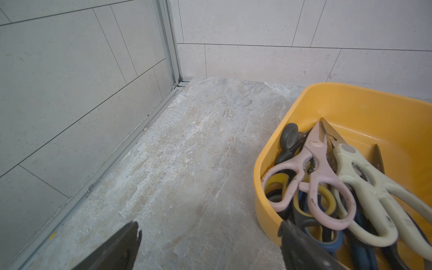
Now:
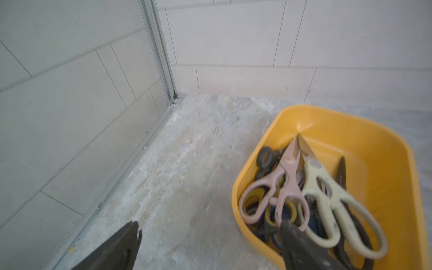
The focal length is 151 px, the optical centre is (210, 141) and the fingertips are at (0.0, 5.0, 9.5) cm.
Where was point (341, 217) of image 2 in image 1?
[393, 209]
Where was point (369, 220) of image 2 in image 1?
[429, 216]
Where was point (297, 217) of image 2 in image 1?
[337, 207]
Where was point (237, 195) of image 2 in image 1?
[260, 178]
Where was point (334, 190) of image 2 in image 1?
[378, 178]
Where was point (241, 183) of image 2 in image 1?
[262, 165]
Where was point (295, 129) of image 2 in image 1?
[317, 113]
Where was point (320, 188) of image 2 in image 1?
[359, 175]
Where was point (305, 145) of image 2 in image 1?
[331, 129]
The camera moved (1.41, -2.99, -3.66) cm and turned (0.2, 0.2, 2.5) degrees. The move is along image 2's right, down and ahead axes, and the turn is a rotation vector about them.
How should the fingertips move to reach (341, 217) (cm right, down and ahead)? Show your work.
Same point in image 1: (393, 209)
Lens distortion: small
Corrected for the turn = (393, 209) rotated by (-0.2, -0.2, -2.5) degrees = (395, 201)
Shift in x = 395 - 341 = 54 px
Pixels from centre = 395 - 210 = 185 px
Depth = (focal length * move right - pixels from centre * move ahead) / shift = (151 * 1.41 - 185 * (-3.66)) / 54 = (212.91 - (-677.1)) / 54 = 890.01 / 54 = 16.5 cm
Right of the camera: about 14.4 cm
Down from the camera: about 7.7 cm
From the fingertips = (right, down, depth) - fingertips = (14.4, 7.7, 16.5) - (0.0, 5.0, 9.5) = (14.4, 2.7, 7.0) cm
Between the fingers? no
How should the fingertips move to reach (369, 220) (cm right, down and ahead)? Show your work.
Same point in image 1: (429, 216)
Lens distortion: small
Corrected for the turn = (429, 216) rotated by (-0.2, -0.2, -2.5) degrees = (431, 207)
Shift in x = 431 - 369 = 62 px
Pixels from centre = 431 - 210 = 221 px
Depth = (focal length * move right - pixels from centre * move ahead) / shift = (151 * 1.41 - 221 * (-3.66)) / 62 = (212.91 - (-808.86)) / 62 = 1021.77 / 62 = 16.5 cm
Right of the camera: about 17.5 cm
Down from the camera: about 8.1 cm
From the fingertips = (right, down, depth) - fingertips = (17.5, 8.1, 16.5) - (0.0, 5.0, 9.5) = (17.5, 3.1, 7.0) cm
Between the fingers? no
